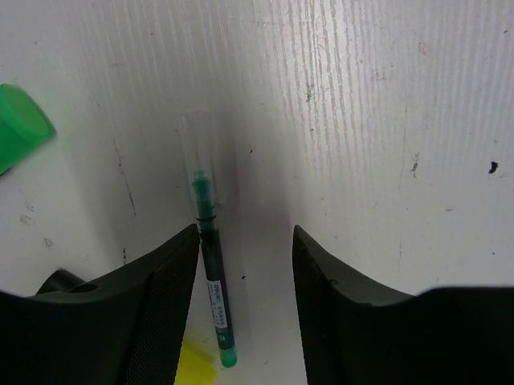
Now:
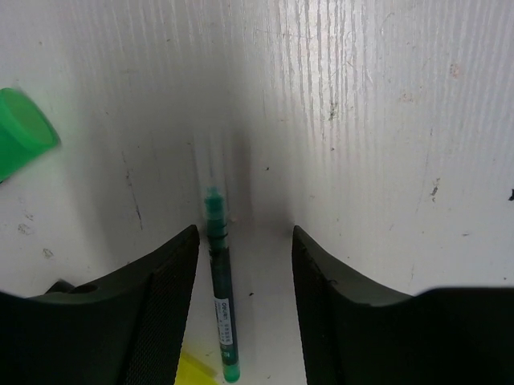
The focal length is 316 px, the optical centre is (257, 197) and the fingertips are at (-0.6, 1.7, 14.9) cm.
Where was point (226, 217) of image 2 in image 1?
[214, 199]
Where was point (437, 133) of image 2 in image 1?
[412, 110]
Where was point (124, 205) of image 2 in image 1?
[118, 193]
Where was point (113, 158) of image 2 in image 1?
[106, 147]
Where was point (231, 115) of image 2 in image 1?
[214, 101]
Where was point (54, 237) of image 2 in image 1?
[54, 227]
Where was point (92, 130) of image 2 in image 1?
[86, 121]
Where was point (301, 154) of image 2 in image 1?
[282, 136]
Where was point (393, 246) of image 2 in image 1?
[379, 224]
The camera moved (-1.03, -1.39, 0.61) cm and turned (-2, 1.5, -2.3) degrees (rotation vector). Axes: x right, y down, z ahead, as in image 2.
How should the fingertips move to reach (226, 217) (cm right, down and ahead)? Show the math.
Same point in image 1: (214, 199)
Lens distortion: small
With the camera's turn undone = (214, 199) rotated by (2, -1.5, 2.3) degrees = (206, 186)
Disparity in y = 186 − 217 = -31 px
Pixels from centre = 186 − 197 = -11 px
Depth = (focal length × move down − pixels from centre × move ahead) / disparity = (316 × (-1.39) − (-11) × 0.61) / (-31) = (-439.24 − (-6.71)) / (-31) = -432.53 / (-31) = 14.0 cm
Right of the camera = (x − centre x) × depth / focal length = (226 − 257) × 14.0 / 316 = -1.4 cm
Down from the camera = (y − centre y) × depth / focal length = (217 − 197) × 14.0 / 316 = 0.9 cm
Offset = (right, down, depth) − fingertips = (-1.4, 0.9, 14.0) − (-0.6, 1.7, 14.9) = (-0.8, -0.8, -0.9) cm
If I closed now, would that point be between the fingertips? maybe
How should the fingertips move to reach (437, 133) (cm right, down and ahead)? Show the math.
Same point in image 1: (412, 110)
Lens distortion: small
With the camera's turn undone = (412, 110) rotated by (2, -1.5, 2.3) degrees = (407, 105)
Disparity in x = 407 − 437 = -30 px
Pixels from centre = 407 − 257 = 150 px
Depth = (focal length × move right − pixels from centre × move ahead) / disparity = (316 × (-1.03) − 150 × 0.61) / (-30) = (-325.48 − 91.5) / (-30) = -416.98 / (-30) = 13.9 cm
Right of the camera = (x − centre x) × depth / focal length = (437 − 257) × 13.9 / 316 = 7.9 cm
Down from the camera = (y − centre y) × depth / focal length = (133 − 197) × 13.9 / 316 = -2.8 cm
Offset = (right, down, depth) − fingertips = (7.9, -2.8, 13.9) − (-0.6, 1.7, 14.9) = (8.5, -4.5, -1.0) cm
If I closed now, would that point be between the fingertips? no
